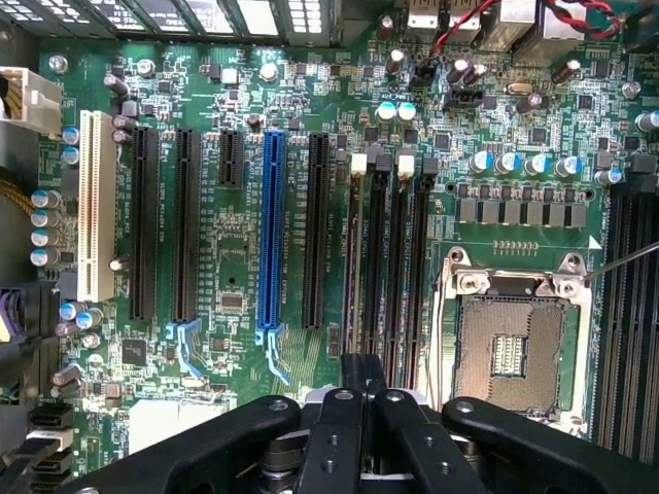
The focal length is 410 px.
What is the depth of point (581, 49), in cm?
18.9
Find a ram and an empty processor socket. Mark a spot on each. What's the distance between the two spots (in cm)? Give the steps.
Ram: pixel (355, 268), depth ≈ 19.3 cm
Empty processor socket: pixel (510, 351), depth ≈ 19.5 cm
Offset across the image ≈ 8.5 cm
Depth offset = 19.5 - 19.3 = 0.2 cm
Total distance = sqrt(offset across the image^2 + depth offset^2) = sqrt(8.5^2 + 0.2^2) = 8.5 cm
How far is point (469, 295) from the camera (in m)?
0.192
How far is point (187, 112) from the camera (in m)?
0.192
